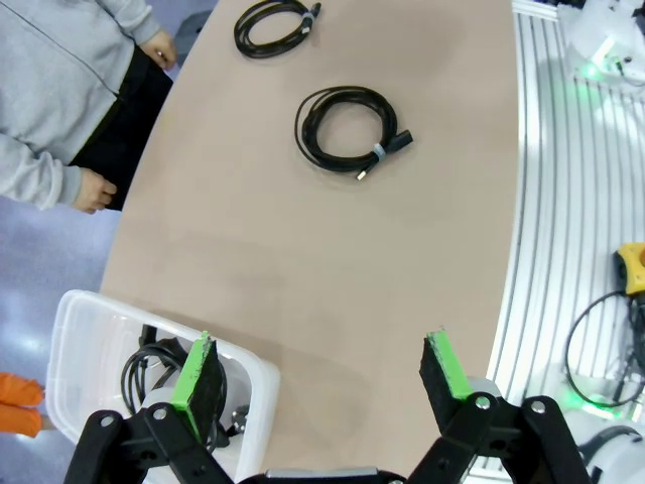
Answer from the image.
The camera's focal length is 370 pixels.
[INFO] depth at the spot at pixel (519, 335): 51.3 centimeters
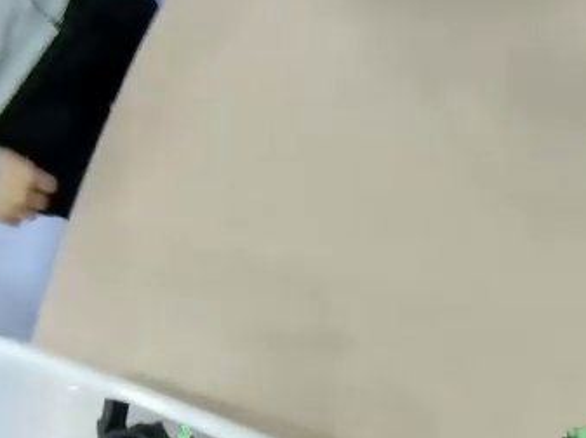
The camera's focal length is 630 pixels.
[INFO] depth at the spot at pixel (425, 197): 48.9 centimeters
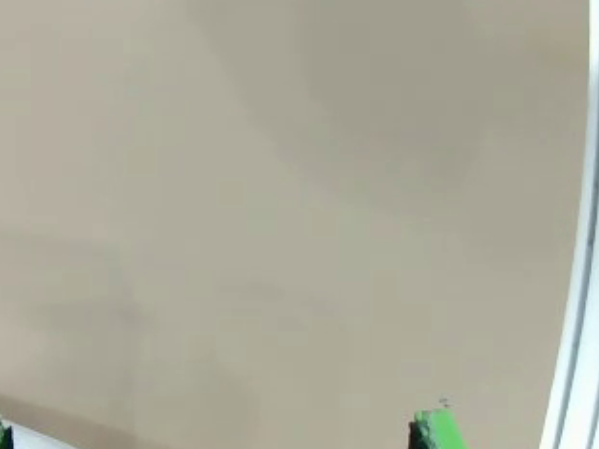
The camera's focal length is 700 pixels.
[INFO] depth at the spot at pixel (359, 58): 48.8 centimeters
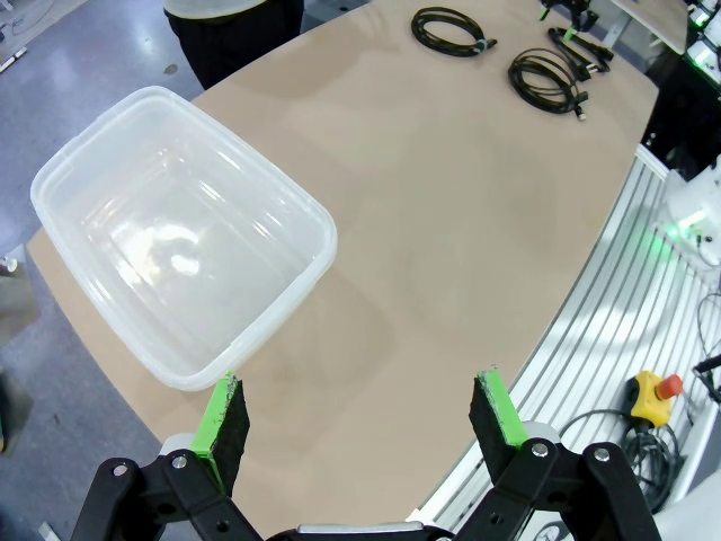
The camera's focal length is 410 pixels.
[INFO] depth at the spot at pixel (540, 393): 58.9 centimeters
